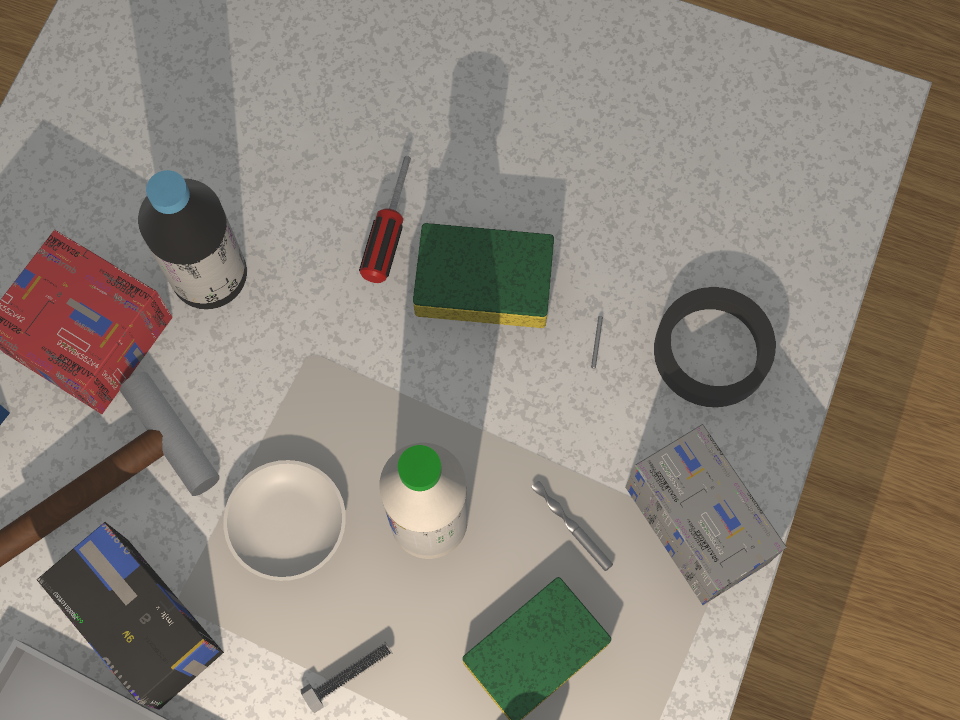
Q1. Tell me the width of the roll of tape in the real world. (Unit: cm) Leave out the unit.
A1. 9.7

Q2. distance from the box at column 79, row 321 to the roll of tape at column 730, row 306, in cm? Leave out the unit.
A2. 53.7

